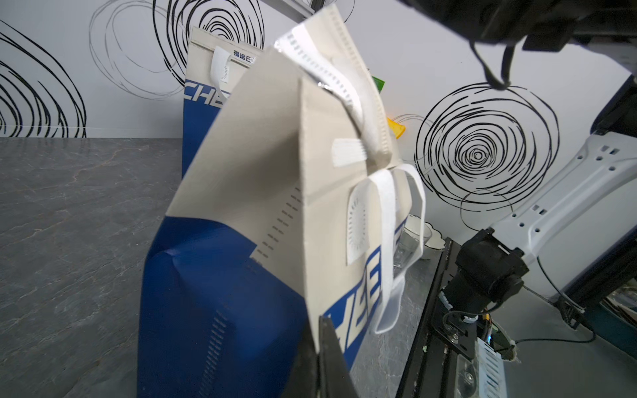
I'm trying to figure out how much farther back the spot at pixel (87, 292) is than the spot at pixel (258, 104). Any idea? (Unit: millimeters) 157 millimetres
What's the range from the camera to the spot at pixel (522, 159)? (Unit: millimeters) 569 millimetres
Judging by depth only, is the spot at pixel (103, 312) nearer to the viewer than the spot at pixel (351, 205)? Write 1 for yes and 0 for no. 0
Depth estimate for the spot at pixel (506, 357), please. (Unit: millimeters) 378 millimetres
